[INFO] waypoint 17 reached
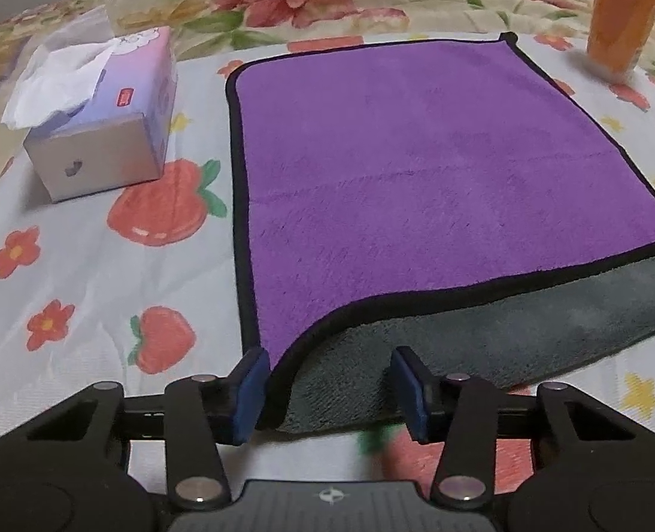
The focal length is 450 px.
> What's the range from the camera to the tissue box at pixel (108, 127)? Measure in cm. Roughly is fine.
Around 24 centimeters.
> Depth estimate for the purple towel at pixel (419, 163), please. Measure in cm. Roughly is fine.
Around 28 centimeters.
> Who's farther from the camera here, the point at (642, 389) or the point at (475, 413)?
The point at (642, 389).
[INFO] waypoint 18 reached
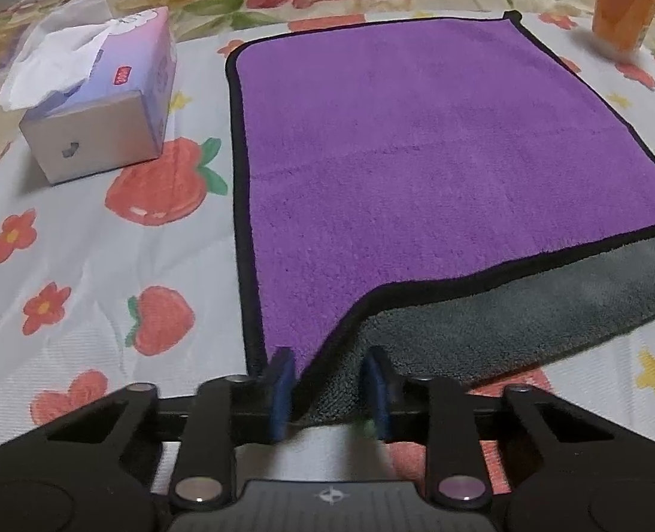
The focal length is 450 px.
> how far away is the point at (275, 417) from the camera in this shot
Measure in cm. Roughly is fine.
Around 10 centimeters.
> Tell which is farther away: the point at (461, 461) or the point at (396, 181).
The point at (396, 181).
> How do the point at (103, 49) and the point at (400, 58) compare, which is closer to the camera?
The point at (103, 49).
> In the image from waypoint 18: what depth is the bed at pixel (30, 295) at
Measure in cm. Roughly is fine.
Around 21 centimeters.
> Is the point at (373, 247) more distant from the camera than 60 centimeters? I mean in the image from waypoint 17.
No.
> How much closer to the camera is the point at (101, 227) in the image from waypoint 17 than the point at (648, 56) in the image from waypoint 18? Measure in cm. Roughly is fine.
11 centimeters.
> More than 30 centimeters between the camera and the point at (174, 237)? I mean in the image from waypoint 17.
No.
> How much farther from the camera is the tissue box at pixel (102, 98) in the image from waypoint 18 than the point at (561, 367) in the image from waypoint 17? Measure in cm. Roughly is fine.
5 centimeters.
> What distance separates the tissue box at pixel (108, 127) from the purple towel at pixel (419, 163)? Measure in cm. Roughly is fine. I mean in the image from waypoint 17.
Around 20 centimeters.
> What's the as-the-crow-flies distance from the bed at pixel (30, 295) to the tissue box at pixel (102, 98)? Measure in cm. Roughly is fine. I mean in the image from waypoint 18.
Around 12 centimeters.
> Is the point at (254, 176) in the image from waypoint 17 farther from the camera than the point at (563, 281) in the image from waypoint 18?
Yes.
